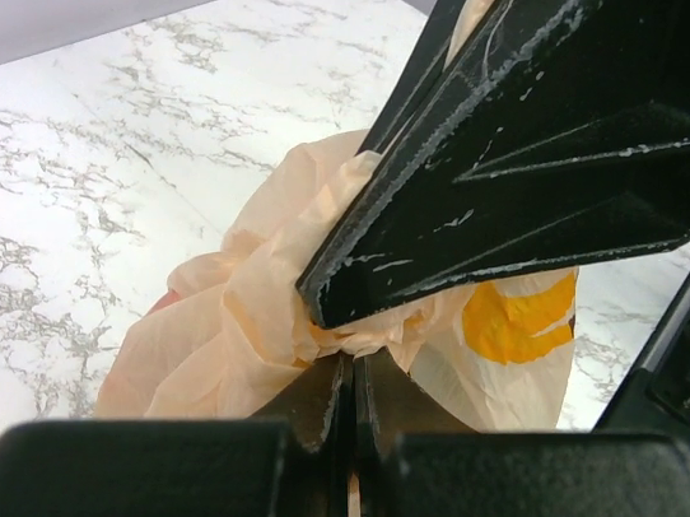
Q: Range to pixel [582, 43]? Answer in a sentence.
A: That's 7.8 centimetres.
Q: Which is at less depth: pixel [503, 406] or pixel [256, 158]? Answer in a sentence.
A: It looks like pixel [503, 406] is nearer.
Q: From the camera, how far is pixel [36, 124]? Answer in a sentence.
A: I'd say 52.4 centimetres.
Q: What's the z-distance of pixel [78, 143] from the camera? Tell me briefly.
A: Close to 51.7 centimetres.
